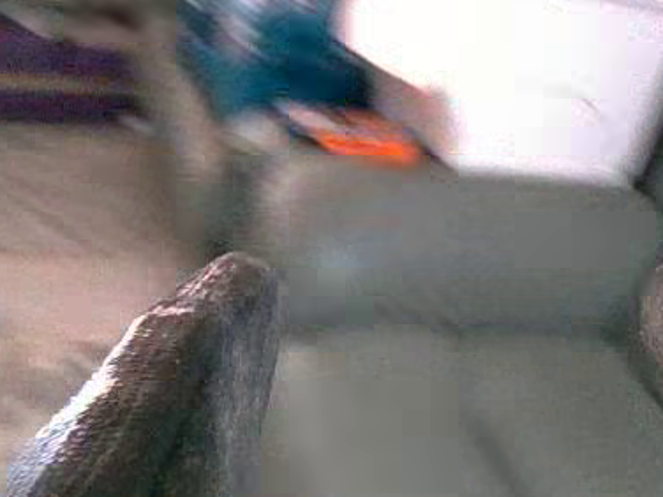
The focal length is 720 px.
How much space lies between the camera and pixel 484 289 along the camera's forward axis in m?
0.895

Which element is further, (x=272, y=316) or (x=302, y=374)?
(x=302, y=374)

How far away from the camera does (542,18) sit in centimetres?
91.0

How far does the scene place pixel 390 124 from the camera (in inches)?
43.60

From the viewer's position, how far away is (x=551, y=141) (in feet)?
3.263

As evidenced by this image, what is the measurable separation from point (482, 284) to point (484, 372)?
0.364 feet

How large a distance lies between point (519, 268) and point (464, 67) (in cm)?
27.2

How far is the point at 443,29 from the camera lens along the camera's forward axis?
0.984 meters

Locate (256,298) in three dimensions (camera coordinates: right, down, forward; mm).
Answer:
(-9, 6, 90)

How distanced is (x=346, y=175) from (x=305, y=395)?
0.290 meters

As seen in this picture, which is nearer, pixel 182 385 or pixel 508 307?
pixel 182 385

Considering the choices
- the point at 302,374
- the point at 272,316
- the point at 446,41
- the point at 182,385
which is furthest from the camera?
the point at 446,41

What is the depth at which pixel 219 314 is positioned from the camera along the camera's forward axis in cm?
7.9

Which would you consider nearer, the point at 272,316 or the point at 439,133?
the point at 272,316

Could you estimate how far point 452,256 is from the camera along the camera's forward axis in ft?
2.897

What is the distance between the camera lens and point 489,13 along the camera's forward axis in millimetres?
897

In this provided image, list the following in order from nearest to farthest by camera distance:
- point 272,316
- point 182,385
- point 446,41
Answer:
point 182,385 < point 272,316 < point 446,41

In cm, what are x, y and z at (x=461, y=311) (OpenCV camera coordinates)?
(16.4, 7.9, 89.5)

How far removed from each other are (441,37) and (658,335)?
946 millimetres

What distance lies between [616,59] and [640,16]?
0.065m

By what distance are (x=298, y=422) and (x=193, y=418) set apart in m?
0.734

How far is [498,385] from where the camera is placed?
0.844 metres

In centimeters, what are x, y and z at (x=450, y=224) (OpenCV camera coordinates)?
(15.2, -3.0, 89.7)
